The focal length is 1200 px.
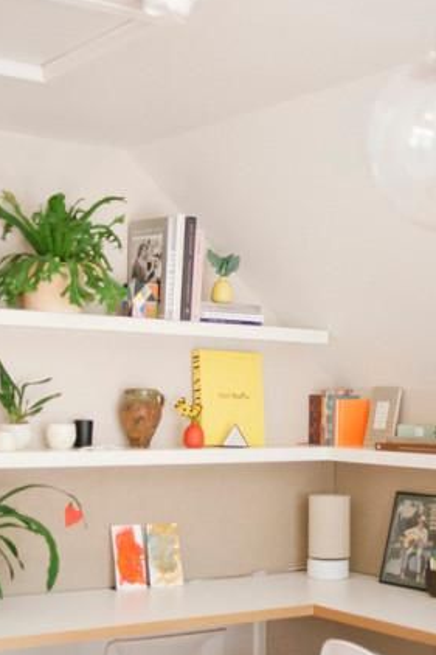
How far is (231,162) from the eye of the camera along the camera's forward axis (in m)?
3.91

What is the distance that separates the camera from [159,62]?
312cm

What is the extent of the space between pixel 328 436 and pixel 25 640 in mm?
1571

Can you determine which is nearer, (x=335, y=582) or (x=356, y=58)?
(x=356, y=58)

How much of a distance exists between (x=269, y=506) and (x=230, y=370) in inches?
21.9

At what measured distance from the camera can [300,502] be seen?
4602 millimetres

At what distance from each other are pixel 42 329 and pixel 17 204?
1.38 feet

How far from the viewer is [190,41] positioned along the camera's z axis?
2.92m

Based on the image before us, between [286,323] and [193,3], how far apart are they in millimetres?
2001

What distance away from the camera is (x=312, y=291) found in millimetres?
4238

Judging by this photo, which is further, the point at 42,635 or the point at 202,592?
the point at 202,592

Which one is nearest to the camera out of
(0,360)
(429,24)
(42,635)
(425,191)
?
(425,191)

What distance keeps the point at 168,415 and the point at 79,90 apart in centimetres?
131

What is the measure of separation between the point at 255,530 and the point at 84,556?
724 millimetres

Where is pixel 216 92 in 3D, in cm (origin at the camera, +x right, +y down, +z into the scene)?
(0, -65, 341)

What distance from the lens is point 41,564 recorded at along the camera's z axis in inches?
156

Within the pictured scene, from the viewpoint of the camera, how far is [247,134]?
374 centimetres

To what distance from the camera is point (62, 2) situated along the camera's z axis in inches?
104

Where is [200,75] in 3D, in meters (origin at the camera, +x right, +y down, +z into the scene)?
(-0.05, -0.66, 3.24)

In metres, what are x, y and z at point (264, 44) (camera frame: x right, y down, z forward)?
(0.11, -0.68, 2.95)

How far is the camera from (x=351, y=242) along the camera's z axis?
3841mm

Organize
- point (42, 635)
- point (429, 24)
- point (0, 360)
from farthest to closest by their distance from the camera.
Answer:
1. point (0, 360)
2. point (42, 635)
3. point (429, 24)
